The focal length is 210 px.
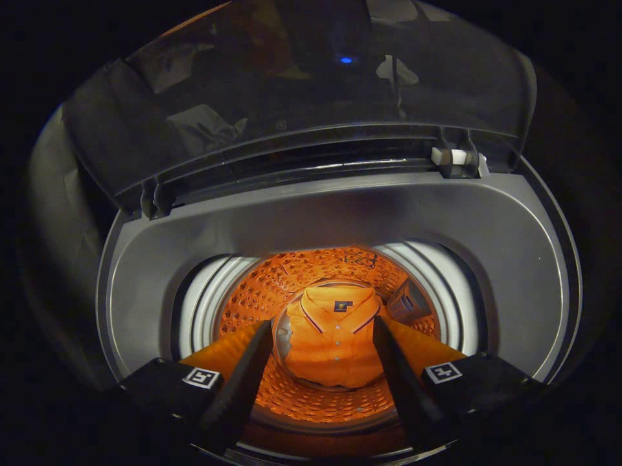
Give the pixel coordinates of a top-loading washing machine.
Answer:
(503,239)

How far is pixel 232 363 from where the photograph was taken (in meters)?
0.08

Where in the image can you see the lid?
[302, 96]

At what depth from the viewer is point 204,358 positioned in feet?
0.28

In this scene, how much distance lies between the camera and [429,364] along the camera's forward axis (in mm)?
71

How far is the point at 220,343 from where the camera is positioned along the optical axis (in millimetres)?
105

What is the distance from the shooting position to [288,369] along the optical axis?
23.7 cm

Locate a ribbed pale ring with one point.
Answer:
(205, 304)

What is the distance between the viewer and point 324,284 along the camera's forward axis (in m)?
0.29

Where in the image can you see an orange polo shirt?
(332, 340)

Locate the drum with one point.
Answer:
[263,291]

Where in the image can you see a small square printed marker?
[201, 377]
